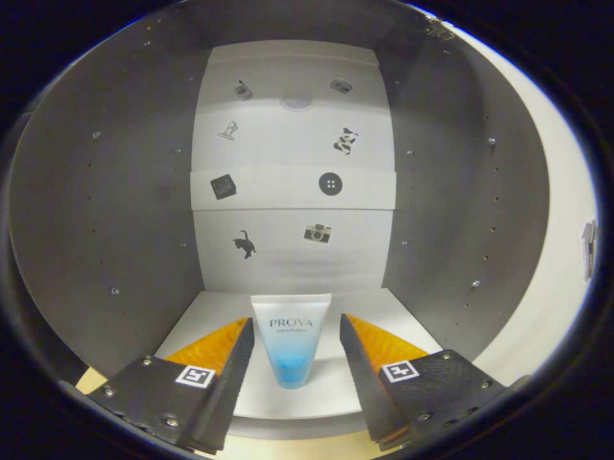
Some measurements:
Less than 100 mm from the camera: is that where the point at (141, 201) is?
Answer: nope
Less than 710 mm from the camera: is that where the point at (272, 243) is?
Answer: yep
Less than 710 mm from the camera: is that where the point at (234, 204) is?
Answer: yep
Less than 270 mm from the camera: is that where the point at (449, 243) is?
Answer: yep
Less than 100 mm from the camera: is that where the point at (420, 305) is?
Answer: nope
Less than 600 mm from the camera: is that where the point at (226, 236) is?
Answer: yep
